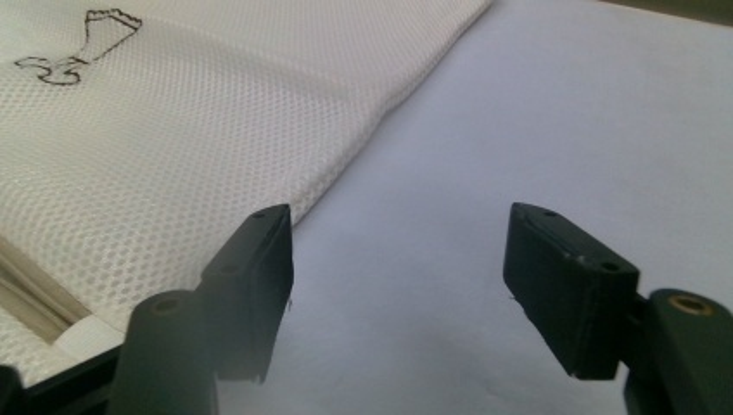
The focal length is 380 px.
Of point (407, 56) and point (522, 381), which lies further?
point (407, 56)

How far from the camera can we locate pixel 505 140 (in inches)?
7.81

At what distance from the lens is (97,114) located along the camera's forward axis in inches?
8.26

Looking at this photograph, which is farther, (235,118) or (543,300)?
(235,118)

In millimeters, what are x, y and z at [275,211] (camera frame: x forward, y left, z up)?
(97, 23, -1)

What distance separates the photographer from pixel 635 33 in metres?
0.274

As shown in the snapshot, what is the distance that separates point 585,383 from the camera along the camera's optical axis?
12.2cm

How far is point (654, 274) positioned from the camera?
0.485ft

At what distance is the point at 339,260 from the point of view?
151 millimetres

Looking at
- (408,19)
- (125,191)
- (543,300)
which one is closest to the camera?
(543,300)

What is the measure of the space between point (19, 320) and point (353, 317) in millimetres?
115

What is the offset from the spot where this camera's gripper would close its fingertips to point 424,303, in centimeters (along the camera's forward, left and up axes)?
(2.7, -1.3, -2.9)

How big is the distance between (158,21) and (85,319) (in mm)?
238

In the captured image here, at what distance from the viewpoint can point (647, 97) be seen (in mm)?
223

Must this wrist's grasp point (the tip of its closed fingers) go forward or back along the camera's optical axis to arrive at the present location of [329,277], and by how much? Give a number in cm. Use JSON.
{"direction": "forward", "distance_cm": 3.4}

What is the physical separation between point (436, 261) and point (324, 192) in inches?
2.36

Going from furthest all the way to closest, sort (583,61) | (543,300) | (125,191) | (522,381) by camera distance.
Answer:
(583,61) > (125,191) > (522,381) > (543,300)

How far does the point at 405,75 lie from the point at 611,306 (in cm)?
19.8

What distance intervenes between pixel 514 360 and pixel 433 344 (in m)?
0.027

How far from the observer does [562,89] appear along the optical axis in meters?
0.229

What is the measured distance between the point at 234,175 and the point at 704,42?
331 mm

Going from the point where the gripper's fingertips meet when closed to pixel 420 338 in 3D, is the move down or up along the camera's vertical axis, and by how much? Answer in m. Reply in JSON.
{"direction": "down", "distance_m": 0.039}

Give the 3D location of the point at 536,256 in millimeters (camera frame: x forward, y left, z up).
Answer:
(83, -38, -11)

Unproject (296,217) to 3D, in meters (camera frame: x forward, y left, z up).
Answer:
(0.164, 0.030, -0.004)

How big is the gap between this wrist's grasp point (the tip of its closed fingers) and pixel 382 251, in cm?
4.3

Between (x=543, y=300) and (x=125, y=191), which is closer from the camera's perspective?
(x=543, y=300)

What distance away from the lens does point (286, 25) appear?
0.280 m
